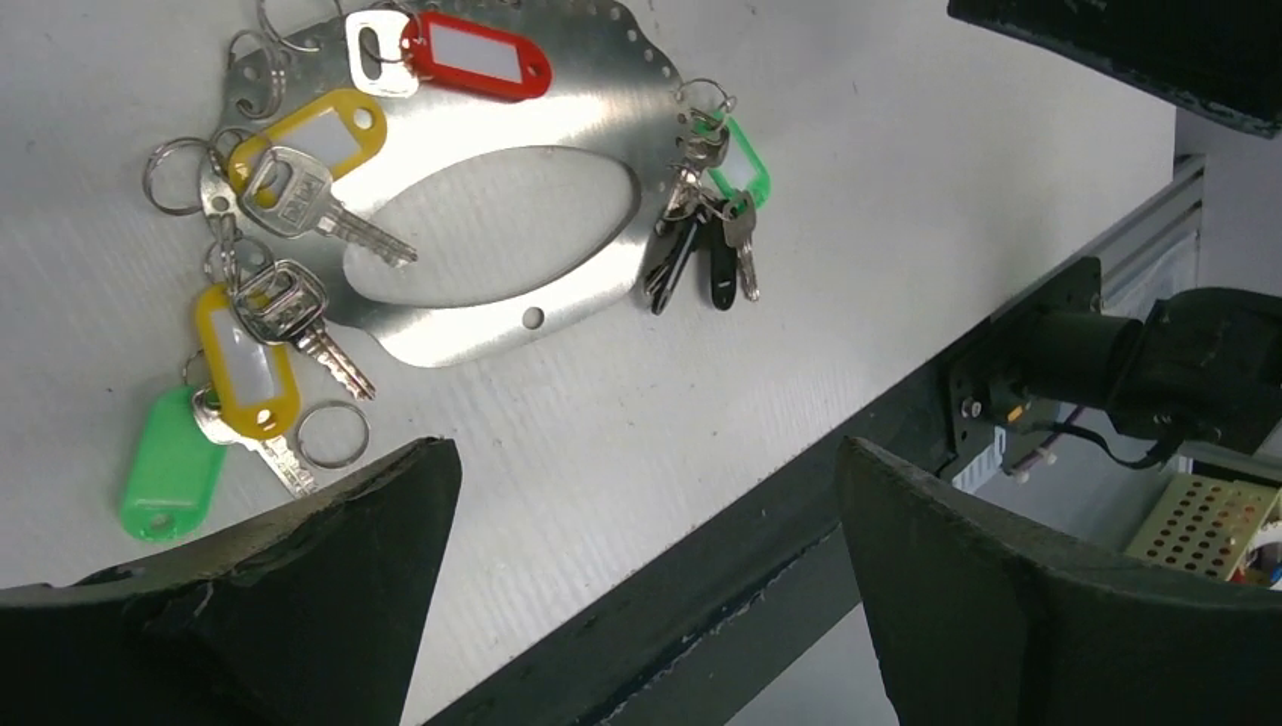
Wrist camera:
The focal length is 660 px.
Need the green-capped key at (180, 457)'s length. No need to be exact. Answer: Roughly 4 cm
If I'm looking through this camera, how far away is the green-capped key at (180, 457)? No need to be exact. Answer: Roughly 19 cm
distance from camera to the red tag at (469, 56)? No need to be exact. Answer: Roughly 21 cm
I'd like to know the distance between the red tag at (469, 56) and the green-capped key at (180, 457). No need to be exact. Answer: Roughly 15 cm
